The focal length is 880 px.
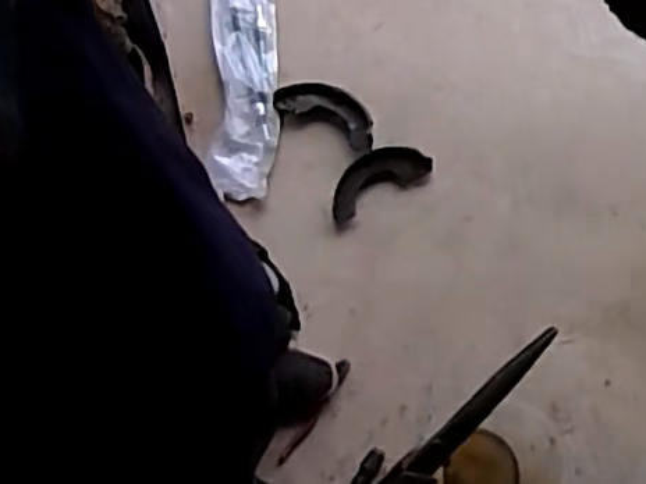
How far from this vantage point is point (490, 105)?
5.492 feet

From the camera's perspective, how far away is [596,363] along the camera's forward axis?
4.992 ft

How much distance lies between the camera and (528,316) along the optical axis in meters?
1.530

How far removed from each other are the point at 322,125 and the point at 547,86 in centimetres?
44.1

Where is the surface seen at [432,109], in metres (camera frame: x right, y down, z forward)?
(0.208, -0.253, 1.665)

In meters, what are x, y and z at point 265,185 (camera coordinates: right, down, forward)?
(-0.106, -0.103, 1.613)

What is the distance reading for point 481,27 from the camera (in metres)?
1.688

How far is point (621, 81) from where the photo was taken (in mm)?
1660

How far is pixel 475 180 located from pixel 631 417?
0.505 m

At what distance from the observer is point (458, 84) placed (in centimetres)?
167.9

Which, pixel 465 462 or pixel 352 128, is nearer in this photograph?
pixel 465 462

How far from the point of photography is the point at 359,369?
1.524 meters

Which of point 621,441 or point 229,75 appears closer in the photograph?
point 621,441

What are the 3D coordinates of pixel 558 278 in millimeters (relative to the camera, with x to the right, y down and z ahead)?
(422, 66, 1560)

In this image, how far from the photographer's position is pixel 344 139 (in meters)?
1.632

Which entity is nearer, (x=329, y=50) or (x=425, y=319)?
(x=425, y=319)

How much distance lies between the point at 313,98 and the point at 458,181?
1.027 feet

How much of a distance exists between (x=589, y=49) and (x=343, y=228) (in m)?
0.592

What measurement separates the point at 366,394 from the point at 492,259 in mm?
331

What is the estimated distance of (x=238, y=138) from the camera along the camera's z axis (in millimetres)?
1628

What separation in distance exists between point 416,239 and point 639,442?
1.701 ft
